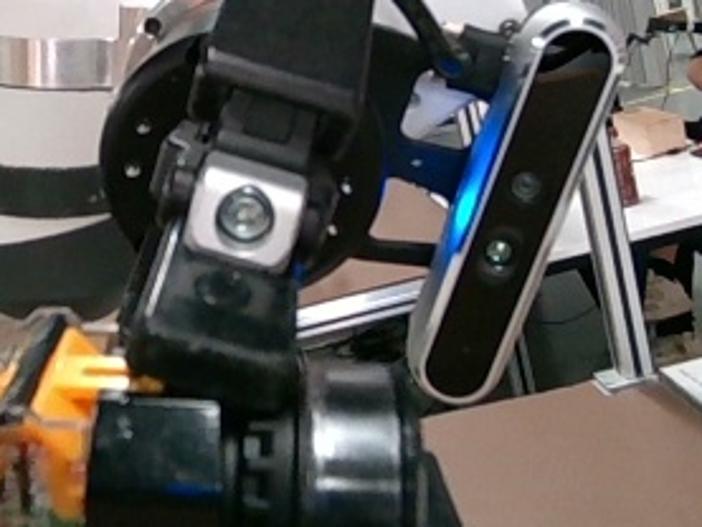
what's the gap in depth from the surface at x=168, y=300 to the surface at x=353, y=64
3.6 cm
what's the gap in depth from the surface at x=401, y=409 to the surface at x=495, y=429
120.0 cm
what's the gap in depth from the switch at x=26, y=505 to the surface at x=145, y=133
9.5 cm
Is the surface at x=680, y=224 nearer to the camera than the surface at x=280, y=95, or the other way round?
The surface at x=280, y=95
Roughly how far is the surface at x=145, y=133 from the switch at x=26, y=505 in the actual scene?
11.2 cm
